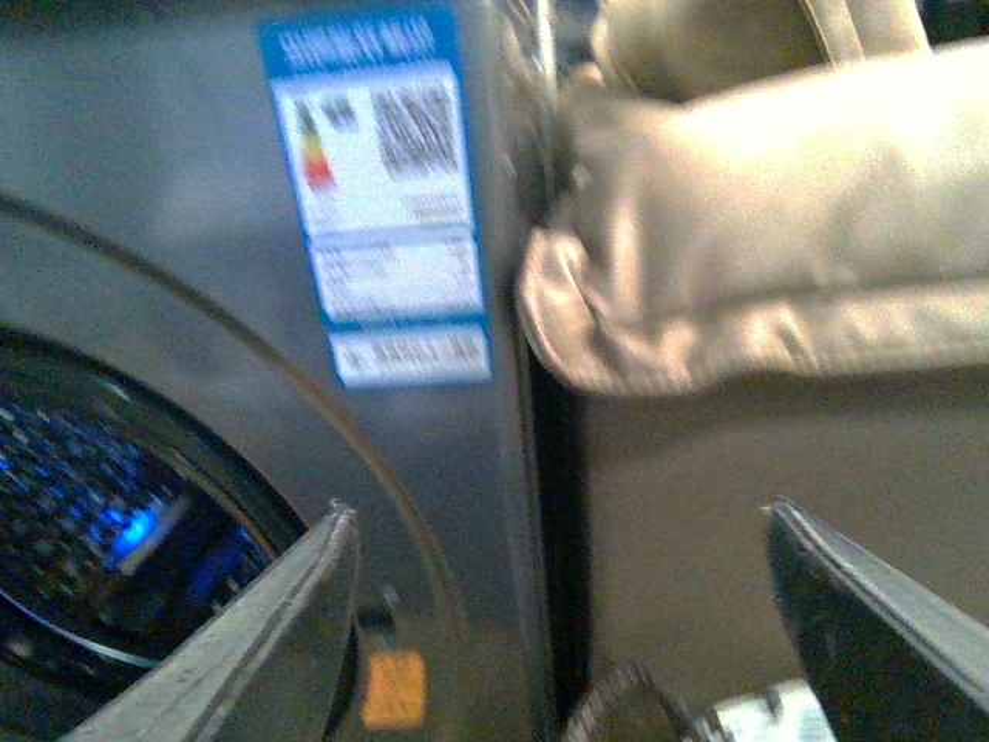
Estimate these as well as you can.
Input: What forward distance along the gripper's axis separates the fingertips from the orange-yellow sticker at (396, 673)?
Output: 14.0 centimetres.
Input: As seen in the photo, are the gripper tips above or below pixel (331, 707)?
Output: Above.
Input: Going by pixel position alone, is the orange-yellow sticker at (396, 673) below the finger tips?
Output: Yes.
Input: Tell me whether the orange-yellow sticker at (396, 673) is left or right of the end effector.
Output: Left.
